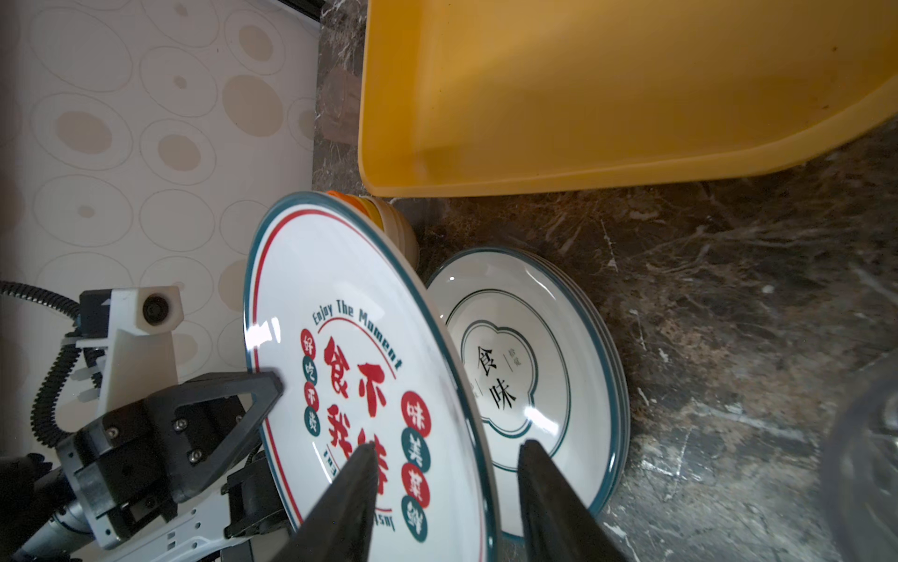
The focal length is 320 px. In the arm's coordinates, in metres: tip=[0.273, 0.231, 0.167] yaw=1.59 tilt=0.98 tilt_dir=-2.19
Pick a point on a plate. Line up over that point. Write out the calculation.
Plate: at (341, 324)
Spot straight below the gripper: (458, 453)
Error right in the picture ≈ -0.077 m
Error up in the picture ≈ 0.032 m
Picture right, in the arm's axes = (cos(yaw), sin(yaw)) = (cos(1.59), sin(1.59)) = (-0.019, 1.000)
Picture up, in the arm's axes = (-sin(yaw), cos(yaw)) = (-1.000, -0.019)
Move = error right × picture right + error up × picture up = -0.077 × (-0.019, 1.000) + 0.032 × (-1.000, -0.019) = (-0.031, -0.078) m
New position = tip + move = (0.273, 0.231) + (-0.031, -0.078) = (0.242, 0.153) m
Length of the move = √((-0.031)² + (-0.078)²) = 0.084 m
Lined up before moving (within 0.02 m)? 0.084 ≥ 0.02, so no
